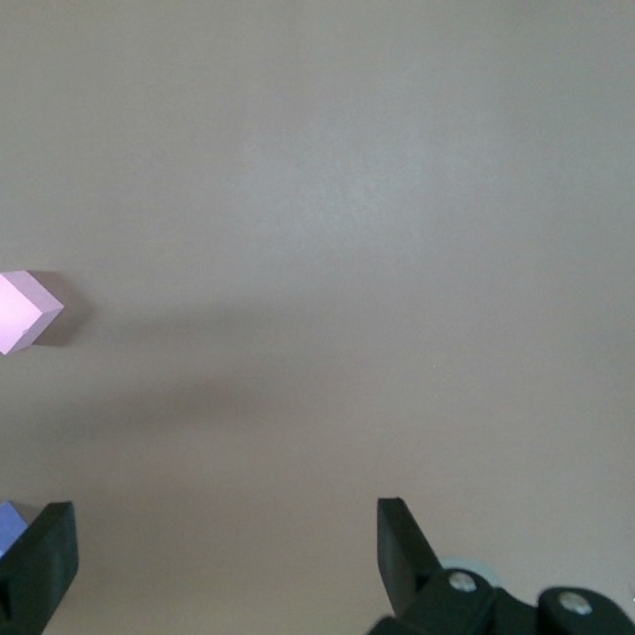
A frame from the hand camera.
Would the gripper still be short of the pink cube at (13, 310) after advancing 70 cm in the direction it points? (Y/N)

N

Tell me the sideways offset of the pink cube at (13, 310) relative to the end effector. Round it.

Roughly 24 cm to the left.

Teleop question: on the wrist feed, do I drive up or down to aim at the pink cube at (13, 310)?

In the picture, up.

